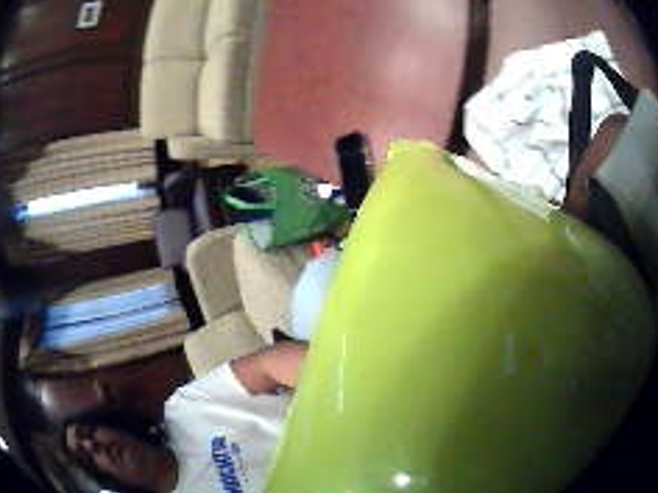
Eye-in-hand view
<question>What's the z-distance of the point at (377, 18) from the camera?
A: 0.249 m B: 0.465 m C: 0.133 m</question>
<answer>A: 0.249 m</answer>
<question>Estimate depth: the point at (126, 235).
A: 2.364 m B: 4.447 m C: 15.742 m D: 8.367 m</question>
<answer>A: 2.364 m</answer>
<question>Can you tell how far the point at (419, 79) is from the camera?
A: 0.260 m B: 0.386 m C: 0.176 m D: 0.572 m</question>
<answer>A: 0.260 m</answer>
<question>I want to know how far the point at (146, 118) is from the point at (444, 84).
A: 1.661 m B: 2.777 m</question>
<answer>A: 1.661 m</answer>
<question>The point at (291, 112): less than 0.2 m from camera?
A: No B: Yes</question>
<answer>A: No</answer>
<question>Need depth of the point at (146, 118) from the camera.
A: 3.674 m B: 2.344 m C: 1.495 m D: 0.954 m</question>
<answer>D: 0.954 m</answer>
